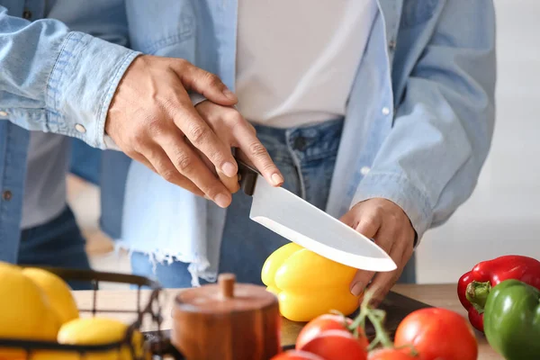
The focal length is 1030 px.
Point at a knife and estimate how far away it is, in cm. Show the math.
Pixel: (309, 224)
Opposite edges: (238, 181), (393, 269)
Span in pixels = sqrt((393 - 238)^2 + (269 - 181)^2) = 178 px
Actual span: about 19.9 cm
Depth = focal length * actual span / span in pixels = 1030 * 19.9 / 178 = 115.2 cm
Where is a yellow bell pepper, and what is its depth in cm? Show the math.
Pixel: (308, 283)
Opposite edges: (263, 265), (357, 303)
Span in pixels = sqrt((357 - 263)^2 + (303 - 265)^2) = 101 px
Actual span: about 11.4 cm
Depth = focal length * actual span / span in pixels = 1030 * 11.4 / 101 = 116.3 cm
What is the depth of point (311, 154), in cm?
138.4
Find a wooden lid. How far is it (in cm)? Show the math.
Pixel: (225, 297)
Opposite edges: (175, 299), (274, 295)
Span in pixels = sqrt((274 - 175)^2 + (299 - 295)^2) = 99 px
Actual span: about 8.4 cm
Depth = focal length * actual span / span in pixels = 1030 * 8.4 / 99 = 87.4 cm
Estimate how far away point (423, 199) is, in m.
1.292
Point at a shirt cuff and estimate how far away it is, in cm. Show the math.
Pixel: (85, 87)
Opposite edges: (73, 136), (97, 38)
Span in pixels = sqrt((97 - 73)^2 + (136 - 38)^2) = 101 px
Actual span: about 11.9 cm
Depth = focal length * actual span / span in pixels = 1030 * 11.9 / 101 = 121.4 cm
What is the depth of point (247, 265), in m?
1.408
